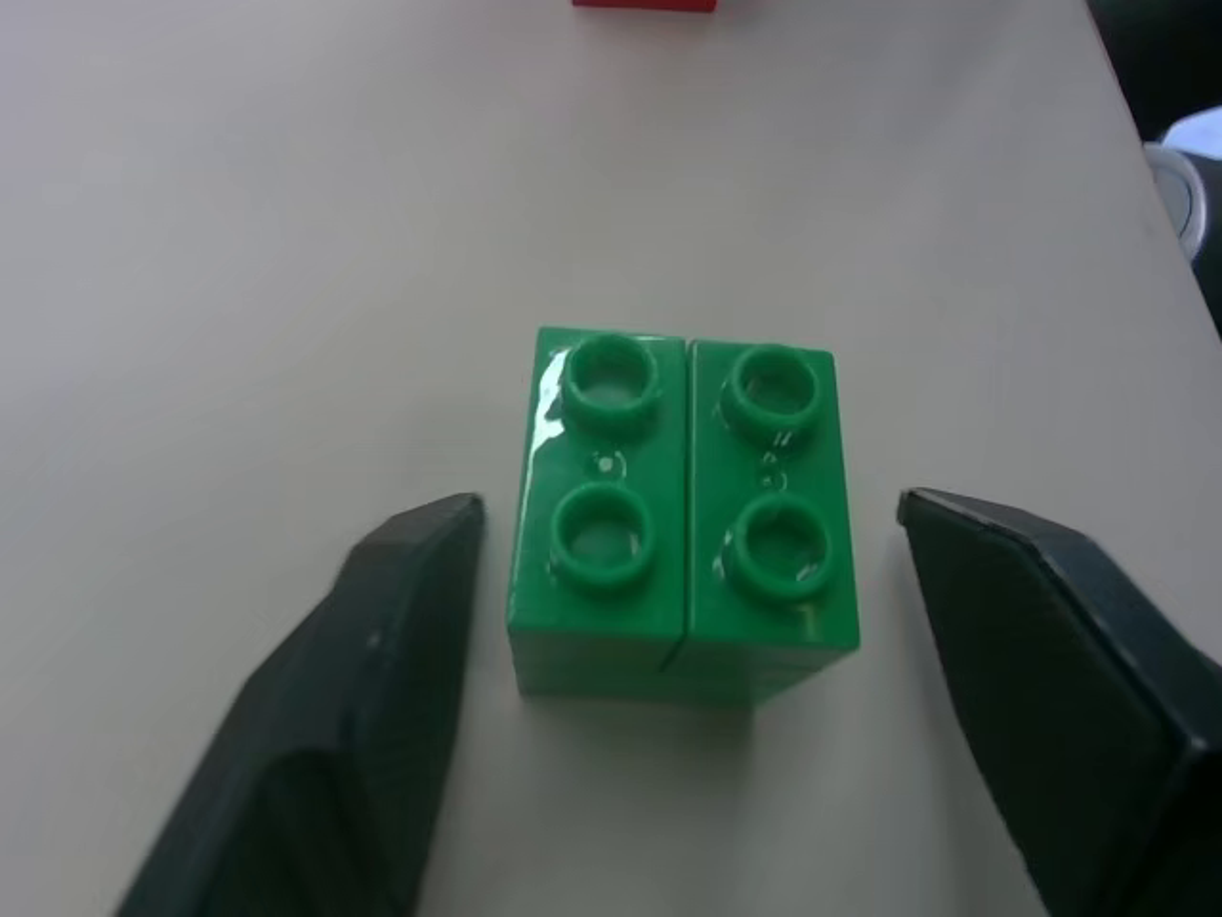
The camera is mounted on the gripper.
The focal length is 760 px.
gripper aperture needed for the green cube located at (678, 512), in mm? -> roughly 17 mm
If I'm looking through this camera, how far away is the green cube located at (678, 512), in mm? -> roughly 78 mm
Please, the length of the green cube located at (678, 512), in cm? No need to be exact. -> roughly 4 cm
